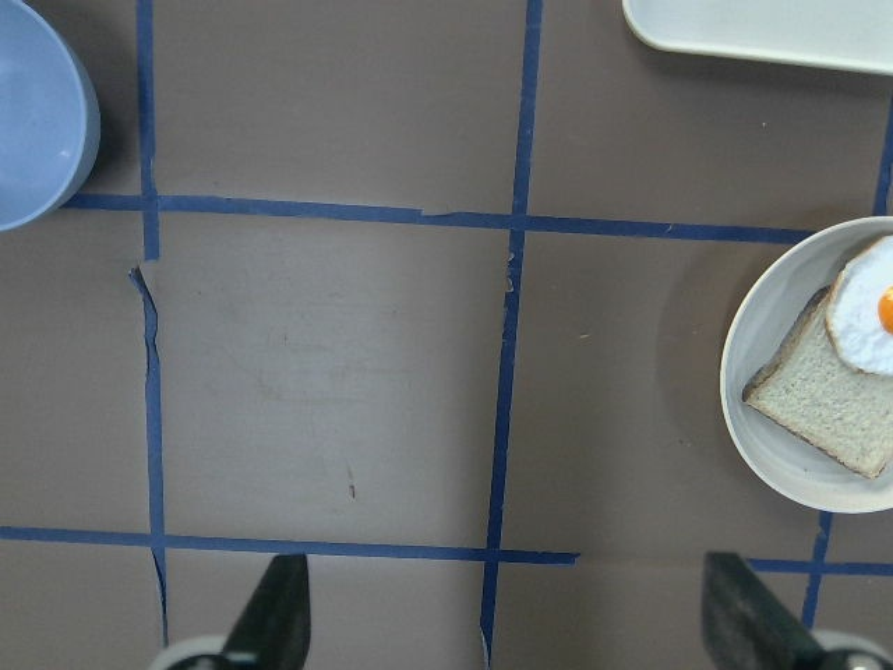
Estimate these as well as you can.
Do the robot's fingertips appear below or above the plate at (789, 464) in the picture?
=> below
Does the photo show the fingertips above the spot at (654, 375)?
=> no
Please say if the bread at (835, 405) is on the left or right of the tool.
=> right
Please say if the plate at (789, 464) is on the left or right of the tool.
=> right
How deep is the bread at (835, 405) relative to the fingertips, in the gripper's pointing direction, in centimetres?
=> 27.7 cm
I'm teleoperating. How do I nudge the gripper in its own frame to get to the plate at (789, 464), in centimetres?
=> right: 22.3 cm; down: 6.4 cm; forward: 29.0 cm
